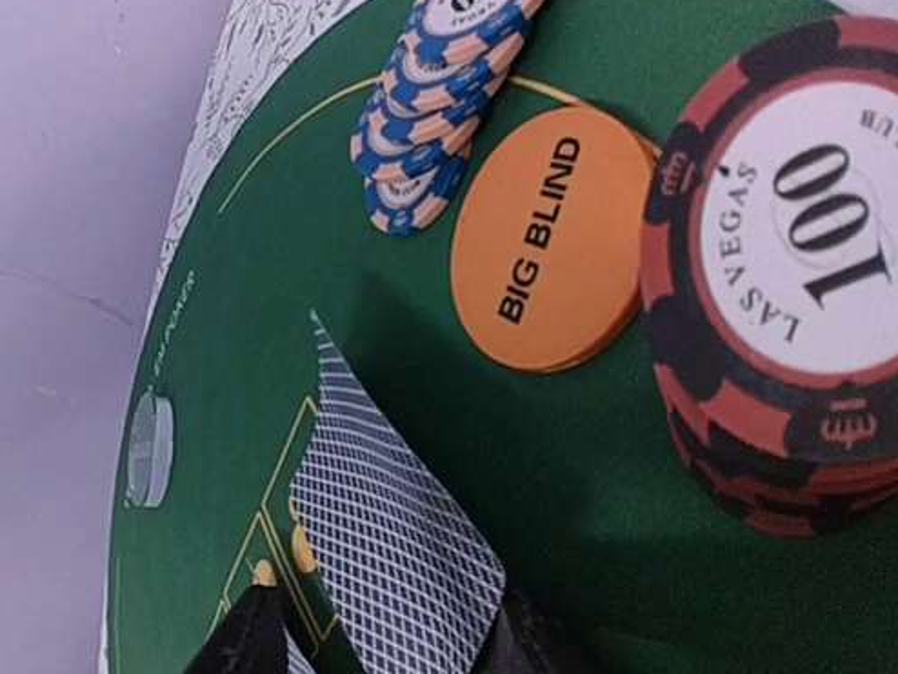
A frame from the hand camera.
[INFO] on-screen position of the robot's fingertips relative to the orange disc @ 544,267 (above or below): below
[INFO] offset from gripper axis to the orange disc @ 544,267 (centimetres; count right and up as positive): [2.7, 4.6]
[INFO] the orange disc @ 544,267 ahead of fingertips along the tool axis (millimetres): 35
